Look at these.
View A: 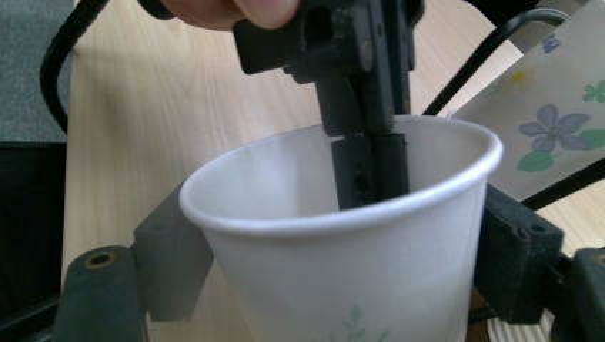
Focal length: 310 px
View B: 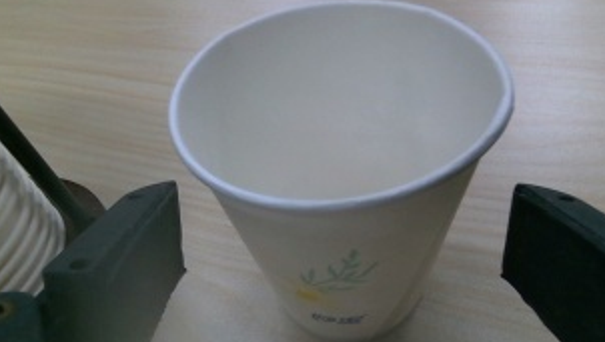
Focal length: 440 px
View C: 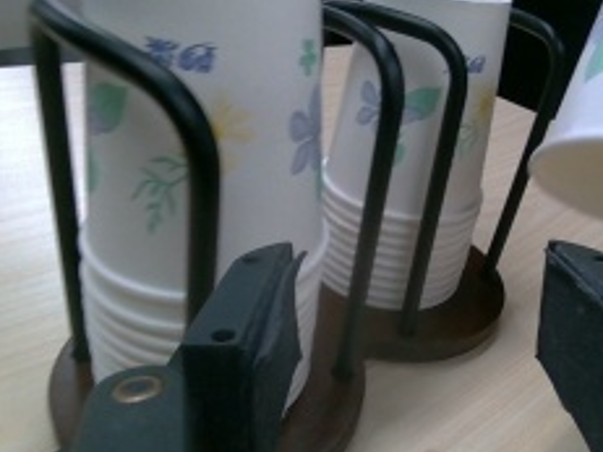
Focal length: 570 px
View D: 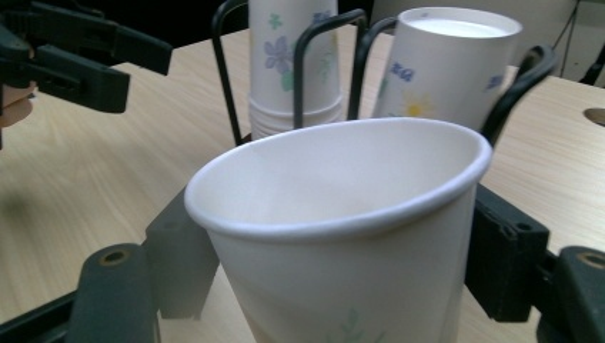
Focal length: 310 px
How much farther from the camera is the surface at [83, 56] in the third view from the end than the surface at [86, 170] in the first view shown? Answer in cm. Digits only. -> 11.4
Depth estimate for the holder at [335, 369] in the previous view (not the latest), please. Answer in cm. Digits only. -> 20.3
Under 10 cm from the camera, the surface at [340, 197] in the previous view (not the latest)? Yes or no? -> no
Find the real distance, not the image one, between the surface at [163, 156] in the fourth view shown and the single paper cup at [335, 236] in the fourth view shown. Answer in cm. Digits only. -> 28.1
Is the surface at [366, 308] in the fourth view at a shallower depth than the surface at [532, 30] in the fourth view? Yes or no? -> yes
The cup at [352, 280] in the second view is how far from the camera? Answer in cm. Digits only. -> 9.8
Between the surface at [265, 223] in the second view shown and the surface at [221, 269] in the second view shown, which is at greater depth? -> surface at [221, 269] in the second view shown
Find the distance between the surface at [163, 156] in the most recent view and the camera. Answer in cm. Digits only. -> 29.1
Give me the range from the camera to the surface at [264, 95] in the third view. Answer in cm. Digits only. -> 13.2
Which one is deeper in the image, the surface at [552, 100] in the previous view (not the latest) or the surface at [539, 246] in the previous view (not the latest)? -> surface at [539, 246] in the previous view (not the latest)
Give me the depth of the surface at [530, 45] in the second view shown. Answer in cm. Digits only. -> 23.4
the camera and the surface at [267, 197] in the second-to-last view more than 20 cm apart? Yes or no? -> no
